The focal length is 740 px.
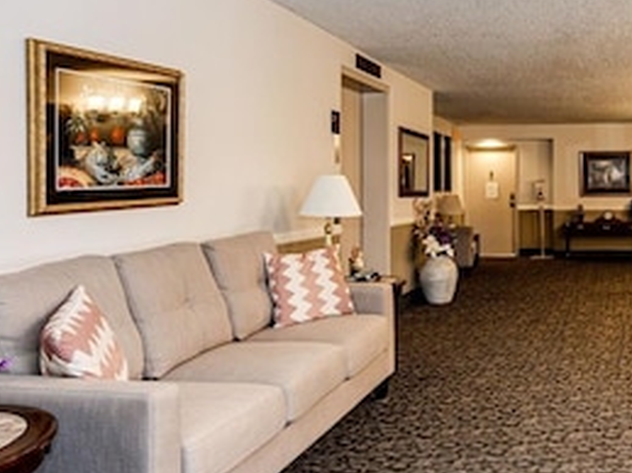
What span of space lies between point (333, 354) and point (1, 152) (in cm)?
157

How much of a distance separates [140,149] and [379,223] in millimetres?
3941

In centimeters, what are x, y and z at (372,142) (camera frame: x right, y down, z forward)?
(59, -95, 742)

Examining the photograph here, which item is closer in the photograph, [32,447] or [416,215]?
[32,447]

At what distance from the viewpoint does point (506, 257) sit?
12.9 meters

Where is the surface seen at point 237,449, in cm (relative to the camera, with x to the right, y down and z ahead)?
(-24, 71, 265)

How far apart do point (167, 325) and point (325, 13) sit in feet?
9.05

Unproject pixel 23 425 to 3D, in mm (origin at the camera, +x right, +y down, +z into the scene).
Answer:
(-764, 505, 2266)

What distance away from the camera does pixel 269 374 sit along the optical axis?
10.3 feet

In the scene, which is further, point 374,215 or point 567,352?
point 374,215

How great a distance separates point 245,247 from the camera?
4180mm

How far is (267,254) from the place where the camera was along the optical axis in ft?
14.2

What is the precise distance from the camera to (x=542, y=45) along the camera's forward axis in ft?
19.2

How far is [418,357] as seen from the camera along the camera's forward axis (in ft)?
17.9

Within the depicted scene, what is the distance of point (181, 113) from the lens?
13.0ft

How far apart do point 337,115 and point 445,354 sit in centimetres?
214

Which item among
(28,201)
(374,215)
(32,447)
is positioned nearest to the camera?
(32,447)

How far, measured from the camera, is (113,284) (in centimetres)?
323

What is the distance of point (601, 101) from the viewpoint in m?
9.26

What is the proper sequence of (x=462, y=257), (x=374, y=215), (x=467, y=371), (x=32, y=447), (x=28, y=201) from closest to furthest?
(x=32, y=447)
(x=28, y=201)
(x=467, y=371)
(x=374, y=215)
(x=462, y=257)

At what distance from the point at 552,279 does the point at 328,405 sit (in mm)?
6942

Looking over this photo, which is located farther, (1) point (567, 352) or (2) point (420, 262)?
(2) point (420, 262)

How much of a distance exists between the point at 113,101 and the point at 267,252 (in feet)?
4.19
